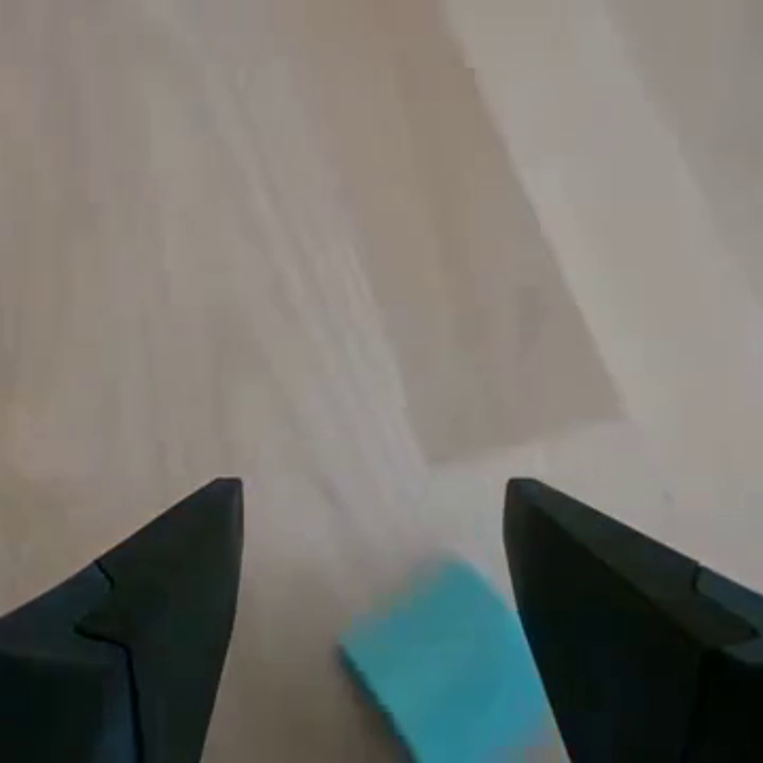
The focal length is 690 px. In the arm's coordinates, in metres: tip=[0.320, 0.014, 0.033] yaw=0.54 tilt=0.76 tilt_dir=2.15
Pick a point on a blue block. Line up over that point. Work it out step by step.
Blue block: at (444, 651)
Going straight down, the gripper lands at: (363, 547)
Gap right in the image ~ 0.013 m
Gap up in the image ~ -0.021 m
Image right, in the arm's axes = (cos(yaw), sin(yaw)) = (cos(0.54), sin(0.54)) = (0.858, 0.514)
Image up, in the arm's axes = (-sin(yaw), cos(yaw)) = (-0.514, 0.858)
Move = gap right * image right + gap up * image up = 0.013 * (0.858, 0.514) + (-0.021) * (-0.514, 0.858) = (0.022, -0.011) m
Target = tip + move = (0.320, 0.014) + (0.022, -0.011) = (0.342, 0.003) m
Distance to move = sqrt(0.022**2 + (-0.011)**2) = 0.025 m
Lined up to begin with (within 0.02 m)? 0.025 >= 0.02, so no
